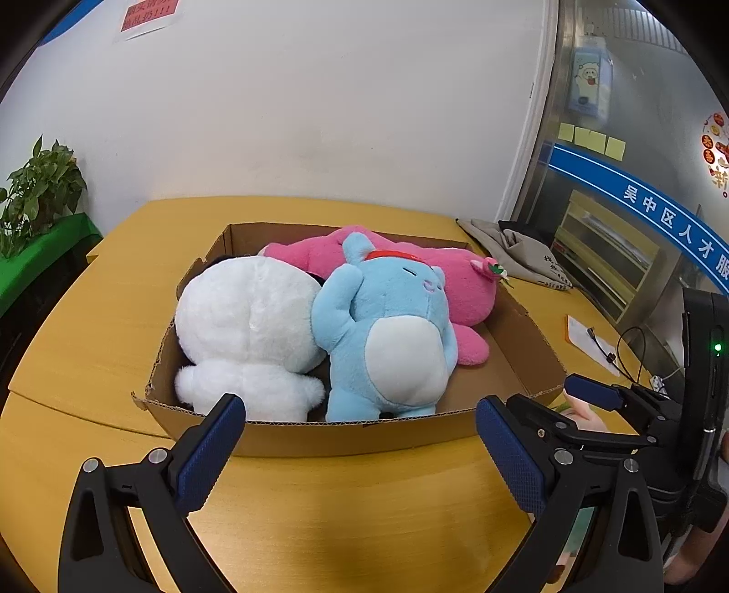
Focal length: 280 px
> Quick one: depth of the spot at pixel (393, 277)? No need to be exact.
10 in
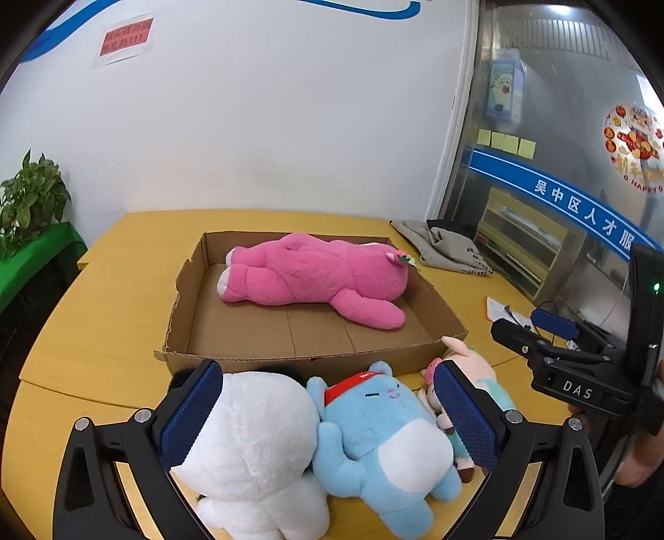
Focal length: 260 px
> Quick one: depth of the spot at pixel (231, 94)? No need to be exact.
25 in
